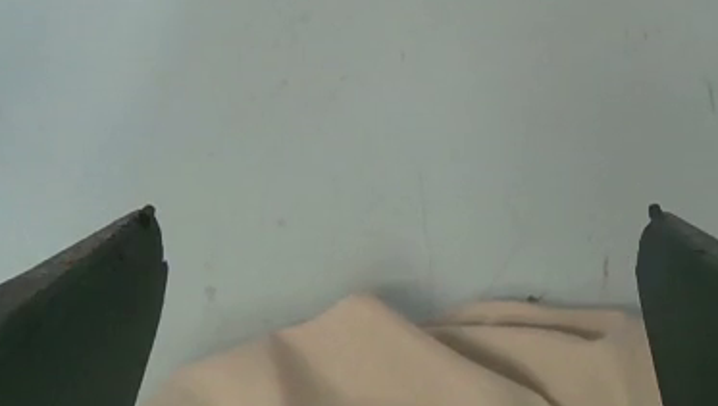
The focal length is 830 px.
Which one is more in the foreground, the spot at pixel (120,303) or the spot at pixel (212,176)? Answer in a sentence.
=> The spot at pixel (120,303) is in front.
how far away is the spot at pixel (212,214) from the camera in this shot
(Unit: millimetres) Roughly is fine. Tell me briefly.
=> Around 651 millimeters.
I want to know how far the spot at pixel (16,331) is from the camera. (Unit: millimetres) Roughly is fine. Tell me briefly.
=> 96 millimeters.
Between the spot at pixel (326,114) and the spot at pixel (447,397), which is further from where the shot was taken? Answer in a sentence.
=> The spot at pixel (326,114) is deeper.
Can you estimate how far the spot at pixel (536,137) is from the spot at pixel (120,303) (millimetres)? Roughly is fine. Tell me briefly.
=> Around 473 millimeters.
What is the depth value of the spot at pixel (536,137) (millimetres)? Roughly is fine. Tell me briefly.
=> Approximately 570 millimeters.
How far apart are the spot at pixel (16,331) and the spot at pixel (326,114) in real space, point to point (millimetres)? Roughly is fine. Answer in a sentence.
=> They're about 568 millimeters apart.
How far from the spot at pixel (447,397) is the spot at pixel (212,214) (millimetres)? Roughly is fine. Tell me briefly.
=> 247 millimeters
